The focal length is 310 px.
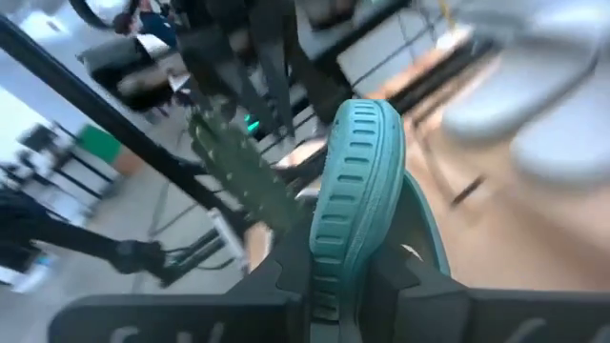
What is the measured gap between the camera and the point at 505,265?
401 millimetres

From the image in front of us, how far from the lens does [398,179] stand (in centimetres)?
8.0

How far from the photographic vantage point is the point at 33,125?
5.32m

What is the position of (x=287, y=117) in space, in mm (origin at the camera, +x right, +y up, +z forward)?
(-10, 36, 196)

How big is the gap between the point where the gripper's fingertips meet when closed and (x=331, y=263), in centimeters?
3.0

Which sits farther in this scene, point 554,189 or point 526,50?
point 526,50

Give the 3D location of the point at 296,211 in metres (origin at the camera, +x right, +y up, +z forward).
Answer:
(-0.008, -0.052, 0.429)

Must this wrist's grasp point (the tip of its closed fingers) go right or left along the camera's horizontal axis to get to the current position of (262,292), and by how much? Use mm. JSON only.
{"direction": "left", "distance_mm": 18}

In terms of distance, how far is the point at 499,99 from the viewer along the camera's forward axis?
1.174 feet

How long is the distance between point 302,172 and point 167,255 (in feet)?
1.47

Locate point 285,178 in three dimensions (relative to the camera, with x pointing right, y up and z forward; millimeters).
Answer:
(-43, -10, 766)

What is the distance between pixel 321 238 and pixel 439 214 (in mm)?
486

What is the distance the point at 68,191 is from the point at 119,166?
3.170 ft

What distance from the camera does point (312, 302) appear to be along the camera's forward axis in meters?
0.08

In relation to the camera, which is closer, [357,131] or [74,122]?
[357,131]

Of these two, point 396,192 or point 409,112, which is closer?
point 396,192

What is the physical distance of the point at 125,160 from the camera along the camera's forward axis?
6.32 m

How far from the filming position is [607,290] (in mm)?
329

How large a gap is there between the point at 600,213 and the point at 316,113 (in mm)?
513

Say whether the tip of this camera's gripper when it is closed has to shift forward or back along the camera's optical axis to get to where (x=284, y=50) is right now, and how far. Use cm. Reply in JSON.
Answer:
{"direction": "forward", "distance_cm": 9.1}

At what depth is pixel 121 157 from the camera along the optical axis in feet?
20.68

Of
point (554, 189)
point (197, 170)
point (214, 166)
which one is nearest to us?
point (554, 189)

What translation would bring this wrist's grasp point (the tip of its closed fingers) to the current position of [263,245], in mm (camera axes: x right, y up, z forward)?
(-103, -148, 621)

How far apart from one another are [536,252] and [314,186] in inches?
18.59

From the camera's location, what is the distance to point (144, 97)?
209 mm

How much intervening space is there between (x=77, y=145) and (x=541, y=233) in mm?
7061

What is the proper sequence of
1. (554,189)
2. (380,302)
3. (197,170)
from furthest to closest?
(197,170)
(554,189)
(380,302)
